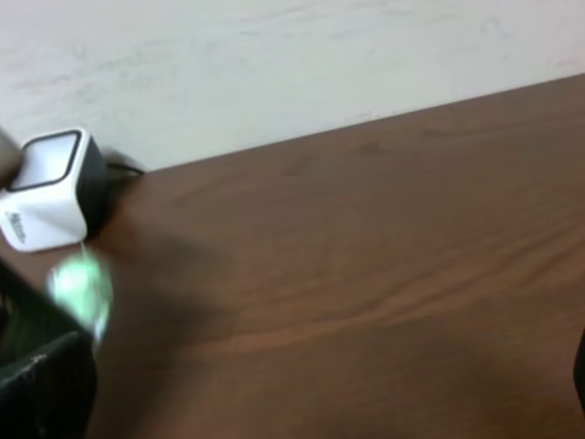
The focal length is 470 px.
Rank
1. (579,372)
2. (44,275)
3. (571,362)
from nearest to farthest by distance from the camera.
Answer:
1. (579,372)
2. (571,362)
3. (44,275)

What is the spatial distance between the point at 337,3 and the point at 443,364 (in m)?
0.401

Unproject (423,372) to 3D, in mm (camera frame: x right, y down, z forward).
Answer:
(76, 89, 271)

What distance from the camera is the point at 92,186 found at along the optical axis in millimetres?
520

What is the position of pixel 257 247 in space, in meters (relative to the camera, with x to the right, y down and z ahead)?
(-0.029, 0.024, 0.417)

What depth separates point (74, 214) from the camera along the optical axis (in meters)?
0.476

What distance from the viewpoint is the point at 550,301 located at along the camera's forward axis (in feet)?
0.945

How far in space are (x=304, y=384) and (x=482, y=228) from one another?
186 millimetres

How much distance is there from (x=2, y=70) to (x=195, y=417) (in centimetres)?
46.4

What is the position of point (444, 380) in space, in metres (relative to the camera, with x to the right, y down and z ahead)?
(0.086, 0.091, 0.263)

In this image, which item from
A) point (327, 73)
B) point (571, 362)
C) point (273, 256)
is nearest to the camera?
point (571, 362)

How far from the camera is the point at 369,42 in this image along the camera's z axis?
53.0 cm

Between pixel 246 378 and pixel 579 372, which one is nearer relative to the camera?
pixel 579 372

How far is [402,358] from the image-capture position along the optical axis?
0.282 m

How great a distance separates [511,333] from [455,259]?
7.7cm

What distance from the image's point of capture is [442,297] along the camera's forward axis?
31.5 cm

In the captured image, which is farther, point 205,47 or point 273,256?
point 205,47

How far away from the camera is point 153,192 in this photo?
1.847 feet

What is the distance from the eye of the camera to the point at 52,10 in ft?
1.670

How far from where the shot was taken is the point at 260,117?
576mm

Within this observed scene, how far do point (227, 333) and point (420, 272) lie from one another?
145mm

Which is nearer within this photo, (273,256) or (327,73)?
(273,256)

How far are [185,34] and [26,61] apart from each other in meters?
0.179
